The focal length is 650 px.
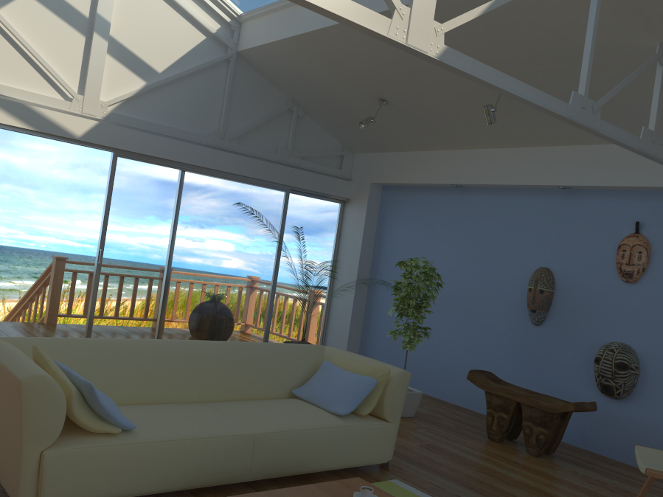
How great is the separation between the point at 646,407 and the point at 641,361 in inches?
13.9

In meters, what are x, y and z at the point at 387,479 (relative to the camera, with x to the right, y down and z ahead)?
(0.34, 1.42, 4.05)

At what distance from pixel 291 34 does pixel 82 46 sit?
1873 mm

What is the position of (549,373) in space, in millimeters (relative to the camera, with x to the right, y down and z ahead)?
(1938, 1110, 5875)

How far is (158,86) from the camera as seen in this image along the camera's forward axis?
20.5 ft

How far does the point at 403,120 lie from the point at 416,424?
296 cm

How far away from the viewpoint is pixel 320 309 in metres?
7.85

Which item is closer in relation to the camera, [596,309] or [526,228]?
[596,309]

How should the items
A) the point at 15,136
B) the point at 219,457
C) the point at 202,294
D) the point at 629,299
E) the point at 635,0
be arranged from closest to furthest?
the point at 219,457
the point at 635,0
the point at 629,299
the point at 202,294
the point at 15,136

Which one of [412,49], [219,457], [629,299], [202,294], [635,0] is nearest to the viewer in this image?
[412,49]

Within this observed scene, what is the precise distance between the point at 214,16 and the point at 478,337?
13.7 feet

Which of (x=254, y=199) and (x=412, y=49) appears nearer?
(x=412, y=49)

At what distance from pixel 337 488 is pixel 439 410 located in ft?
10.6

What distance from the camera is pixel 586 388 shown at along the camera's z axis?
5607 millimetres

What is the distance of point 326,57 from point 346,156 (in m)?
1.87

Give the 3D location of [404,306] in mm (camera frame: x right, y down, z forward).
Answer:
(649, 515, 5844)

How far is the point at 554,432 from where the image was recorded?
5162 millimetres

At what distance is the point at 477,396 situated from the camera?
642 cm

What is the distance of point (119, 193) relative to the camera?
6.07 meters

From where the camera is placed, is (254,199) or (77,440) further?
(254,199)

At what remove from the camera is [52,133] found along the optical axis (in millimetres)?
5575

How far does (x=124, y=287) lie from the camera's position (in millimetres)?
6186

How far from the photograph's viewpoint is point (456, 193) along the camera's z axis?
6891 mm
